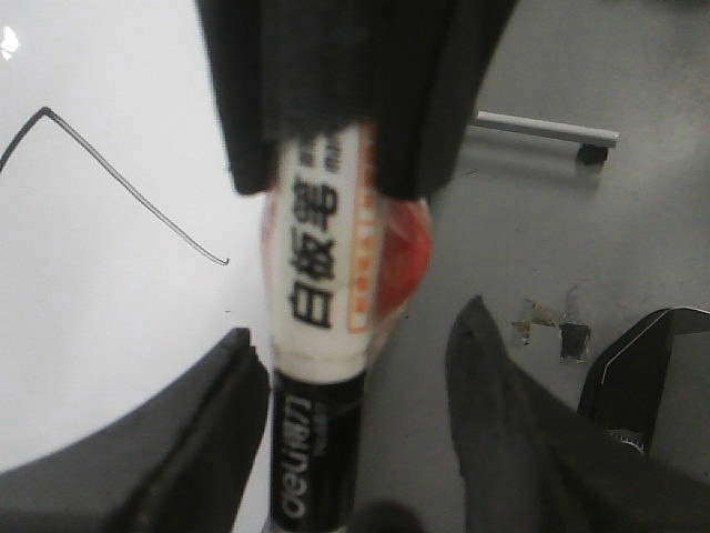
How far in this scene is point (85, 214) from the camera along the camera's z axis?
0.30m

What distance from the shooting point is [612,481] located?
0.07 metres

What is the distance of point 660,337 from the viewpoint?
0.87m

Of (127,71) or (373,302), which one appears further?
(127,71)

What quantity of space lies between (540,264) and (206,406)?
1.12m

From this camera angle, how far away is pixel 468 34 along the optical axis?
0.07m

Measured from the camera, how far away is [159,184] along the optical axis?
0.33m

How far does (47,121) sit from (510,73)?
1246mm

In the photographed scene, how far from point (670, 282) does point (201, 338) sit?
1006 millimetres

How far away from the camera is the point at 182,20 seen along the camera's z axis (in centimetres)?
33.5

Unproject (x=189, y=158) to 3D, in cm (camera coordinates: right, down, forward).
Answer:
(-10.3, -5.2, 33.8)

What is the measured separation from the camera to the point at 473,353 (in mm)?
105

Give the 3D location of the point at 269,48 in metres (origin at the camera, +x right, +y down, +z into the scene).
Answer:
(-0.010, -0.023, 0.066)

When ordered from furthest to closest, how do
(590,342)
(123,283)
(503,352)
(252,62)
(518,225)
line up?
1. (518,225)
2. (590,342)
3. (123,283)
4. (503,352)
5. (252,62)

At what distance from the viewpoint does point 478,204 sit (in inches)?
48.75

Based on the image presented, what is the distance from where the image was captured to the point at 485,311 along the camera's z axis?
112 mm

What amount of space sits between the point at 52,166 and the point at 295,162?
274 mm

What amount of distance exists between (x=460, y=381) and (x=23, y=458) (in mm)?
274

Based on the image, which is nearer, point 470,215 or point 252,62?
point 252,62

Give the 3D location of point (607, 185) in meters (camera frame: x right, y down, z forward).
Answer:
(0.539, -0.120, 1.175)

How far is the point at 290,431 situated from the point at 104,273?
0.857 ft

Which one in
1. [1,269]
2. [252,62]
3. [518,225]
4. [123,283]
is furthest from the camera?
[518,225]

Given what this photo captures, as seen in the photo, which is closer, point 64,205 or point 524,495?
point 524,495
